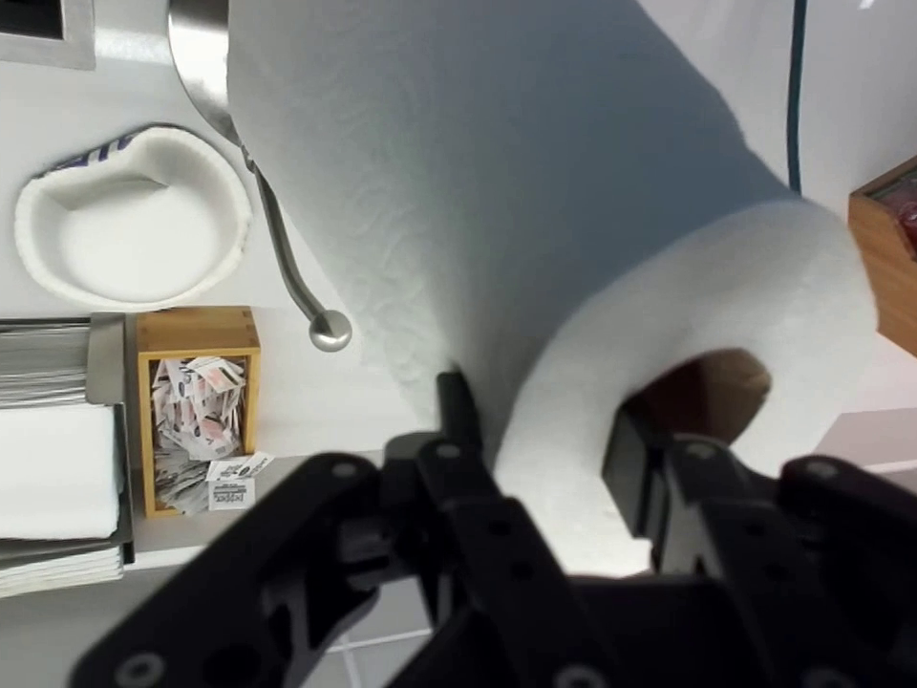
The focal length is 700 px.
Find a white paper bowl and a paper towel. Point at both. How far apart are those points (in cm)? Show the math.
White paper bowl: at (133, 216), depth: about 46.7 cm
Paper towel: at (562, 240), depth: about 12.8 cm
Gap in the image plane: about 22.0 cm
Depth gap = 46.7 - 12.8 = 33.9 cm
Straight-line distance = sqrt(gap in the image plane^2 + depth gap^2) = sqrt(22.0^2 + 33.9^2) = 40.4 cm
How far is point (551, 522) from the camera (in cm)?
15.6
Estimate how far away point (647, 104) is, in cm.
13.5
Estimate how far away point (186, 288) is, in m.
0.514
